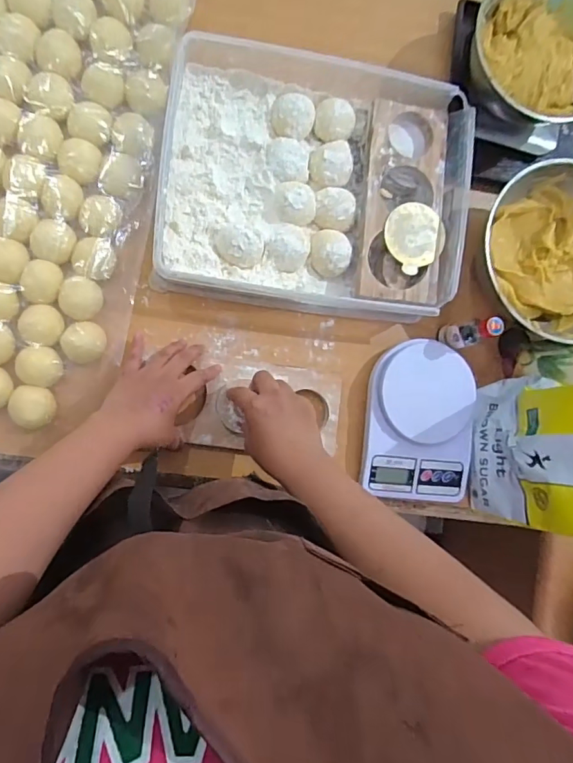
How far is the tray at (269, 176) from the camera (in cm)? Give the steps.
Endpoints: (159, 157), (468, 205)
Physical size ≈ 38.2 cm
Size in the image = √((468 − 159)² + (205 − 157)²) = 313 px
Focal length ≈ 470 px
Depth = focal length × physical size / size in the image = 470 × 38.2 / 313 = 57.4 cm
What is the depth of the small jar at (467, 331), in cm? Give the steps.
Endpoints: (437, 340), (505, 327)
Physical size ≈ 8.5 cm
Size in the image = √((505 − 437)² + (340 − 327)²) = 69 px
Depth = focal length × physical size / size in the image = 470 × 8.5 / 69 = 57.9 cm
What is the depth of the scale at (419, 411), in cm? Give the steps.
Endpoints: (426, 338), (411, 501)
Physical size ≈ 20.7 cm
Size in the image = √((426 − 411)² + (501 − 338)²) = 164 px
Depth = focal length × physical size / size in the image = 470 × 20.7 / 164 = 59.3 cm
